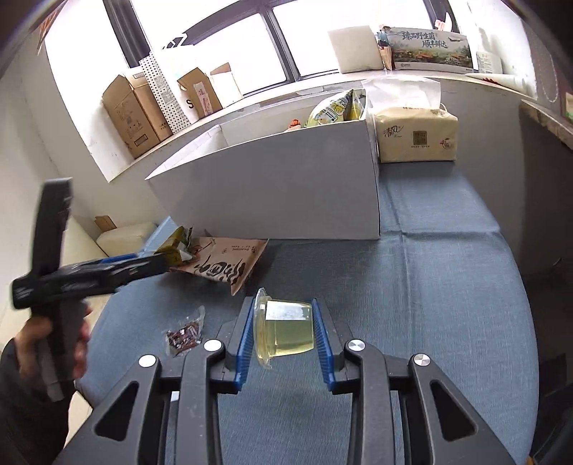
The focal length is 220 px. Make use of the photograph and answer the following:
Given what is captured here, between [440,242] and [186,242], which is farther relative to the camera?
[186,242]

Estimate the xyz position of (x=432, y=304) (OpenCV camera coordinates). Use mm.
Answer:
(118, 45, 141)

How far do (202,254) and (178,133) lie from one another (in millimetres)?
600

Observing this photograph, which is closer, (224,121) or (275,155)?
(275,155)

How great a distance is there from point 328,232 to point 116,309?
1.114ft

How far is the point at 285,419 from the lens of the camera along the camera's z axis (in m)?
0.120

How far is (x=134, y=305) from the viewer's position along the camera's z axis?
264mm

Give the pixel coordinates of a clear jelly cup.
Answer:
(285, 331)

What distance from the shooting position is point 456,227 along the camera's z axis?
0.176 metres

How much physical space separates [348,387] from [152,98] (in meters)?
1.025

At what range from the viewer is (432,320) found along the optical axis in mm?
133

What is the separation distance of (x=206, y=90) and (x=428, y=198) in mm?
842

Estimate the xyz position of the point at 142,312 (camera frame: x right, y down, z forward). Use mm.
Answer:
(-191, 88, 248)

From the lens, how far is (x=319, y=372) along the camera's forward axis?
0.139 metres

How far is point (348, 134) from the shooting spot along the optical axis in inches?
5.50

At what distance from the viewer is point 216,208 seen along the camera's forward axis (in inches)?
9.79

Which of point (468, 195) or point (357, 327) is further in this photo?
point (468, 195)

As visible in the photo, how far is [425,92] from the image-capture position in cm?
21.5

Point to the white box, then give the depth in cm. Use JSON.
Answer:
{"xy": [272, 193], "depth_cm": 20.5}
